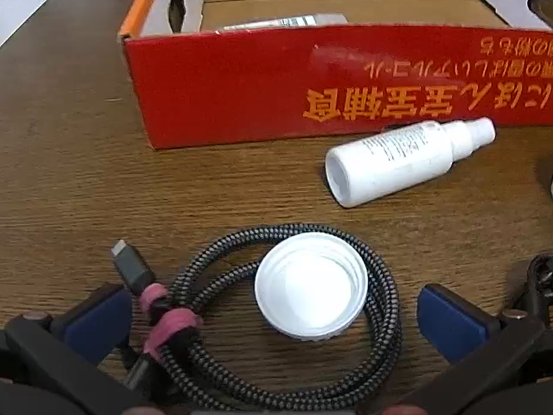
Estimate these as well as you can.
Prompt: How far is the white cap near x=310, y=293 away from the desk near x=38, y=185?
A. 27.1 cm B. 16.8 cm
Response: B.

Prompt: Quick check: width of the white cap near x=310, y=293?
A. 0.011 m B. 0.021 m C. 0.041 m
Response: C.

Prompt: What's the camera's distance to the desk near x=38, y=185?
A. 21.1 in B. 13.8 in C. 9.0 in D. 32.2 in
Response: C.

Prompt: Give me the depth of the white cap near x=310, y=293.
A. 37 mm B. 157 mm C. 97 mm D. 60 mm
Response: B.

